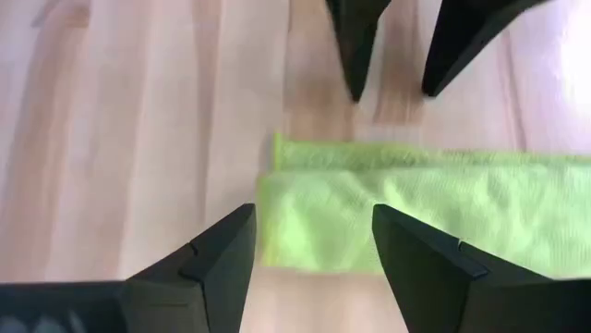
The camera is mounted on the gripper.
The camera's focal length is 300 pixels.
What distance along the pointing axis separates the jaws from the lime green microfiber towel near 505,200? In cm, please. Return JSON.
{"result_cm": 5.1}
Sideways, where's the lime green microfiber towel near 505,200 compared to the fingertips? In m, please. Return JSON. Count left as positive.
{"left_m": -0.105}
